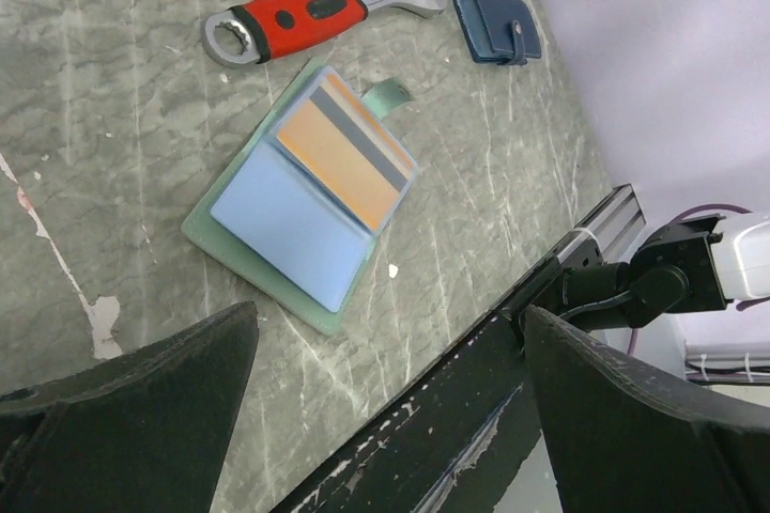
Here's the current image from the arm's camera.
Q: Could you work out how far sideways the hand must move to line up with the red-handled wrench at (x=278, y=27)?
A: Left 7.6 centimeters
Q: Is the arm lined up on the tan credit card at (x=332, y=134), give or take 5 centimeters?
A: Nope
Q: Along the approach direction, how far is the red-handled wrench at (x=278, y=27) past the fingertips?
A: About 20.8 centimeters
Q: What forward distance along the tool axis separates the fingertips from the tan credit card at (x=332, y=134)?
A: About 16.2 centimeters
